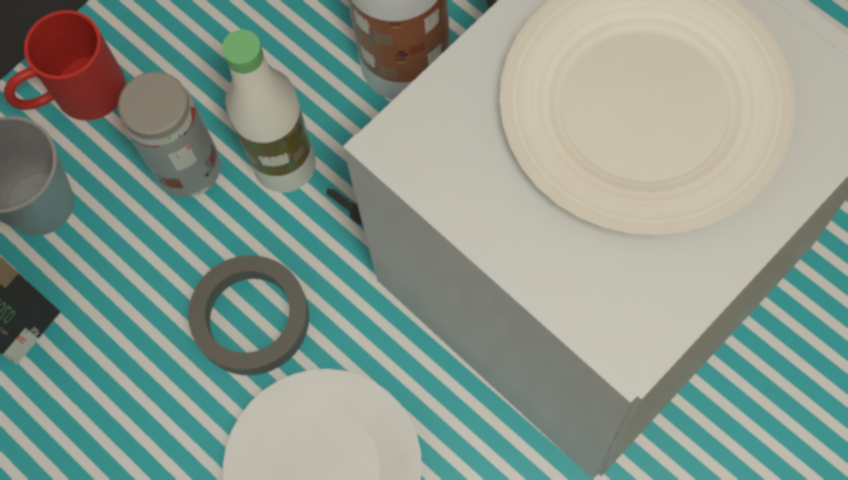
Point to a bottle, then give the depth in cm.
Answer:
[266,116], 106.7 cm

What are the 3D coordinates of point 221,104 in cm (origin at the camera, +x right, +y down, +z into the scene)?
(-19.6, -13.1, 124.3)

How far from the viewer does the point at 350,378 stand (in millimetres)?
1126

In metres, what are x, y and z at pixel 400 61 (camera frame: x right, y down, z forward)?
(-0.021, -0.161, 1.158)

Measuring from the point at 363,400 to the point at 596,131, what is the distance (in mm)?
367

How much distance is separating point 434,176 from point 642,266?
0.503 ft

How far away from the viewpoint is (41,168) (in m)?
1.213

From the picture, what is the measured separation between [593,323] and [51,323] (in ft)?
1.844

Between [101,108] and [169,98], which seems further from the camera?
[101,108]

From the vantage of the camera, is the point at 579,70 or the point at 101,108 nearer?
the point at 579,70

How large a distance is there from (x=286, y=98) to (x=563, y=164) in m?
0.301

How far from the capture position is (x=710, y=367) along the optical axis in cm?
113.5

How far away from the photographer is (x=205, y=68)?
1257 millimetres

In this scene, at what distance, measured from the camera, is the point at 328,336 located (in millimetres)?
1160

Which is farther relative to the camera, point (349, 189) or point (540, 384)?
point (349, 189)

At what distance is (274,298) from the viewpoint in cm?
117.4

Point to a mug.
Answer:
(65,55)

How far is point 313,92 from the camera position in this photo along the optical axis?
48.94 inches

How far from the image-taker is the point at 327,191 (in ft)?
3.951
